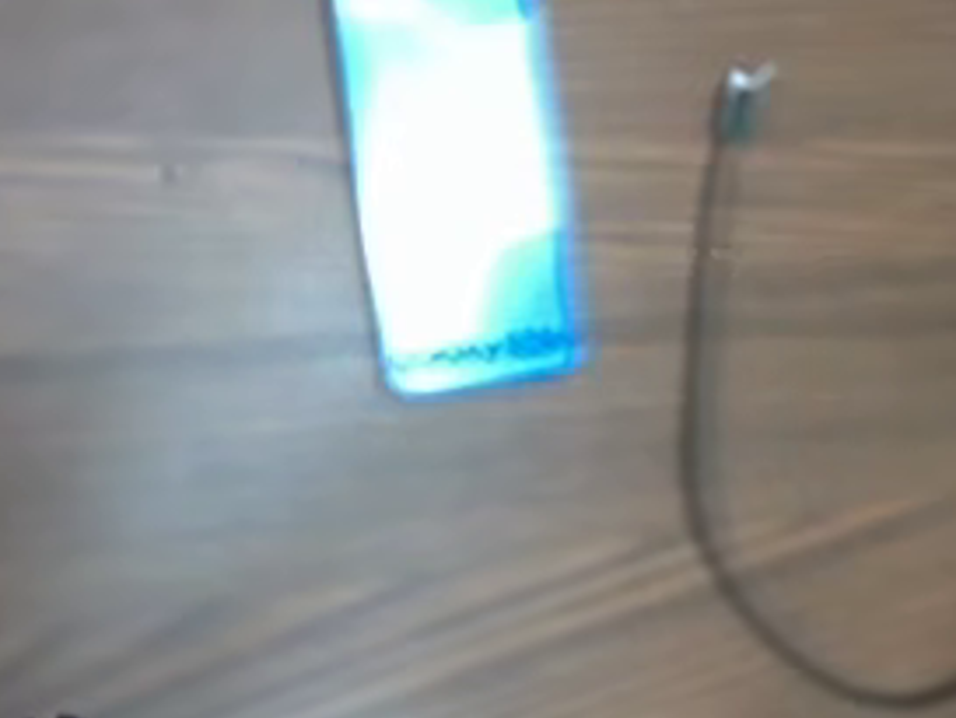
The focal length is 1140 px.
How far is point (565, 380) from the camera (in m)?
0.46
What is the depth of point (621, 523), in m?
0.46
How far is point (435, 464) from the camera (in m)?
0.43
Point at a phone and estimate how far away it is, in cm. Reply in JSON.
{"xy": [439, 29], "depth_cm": 42.9}
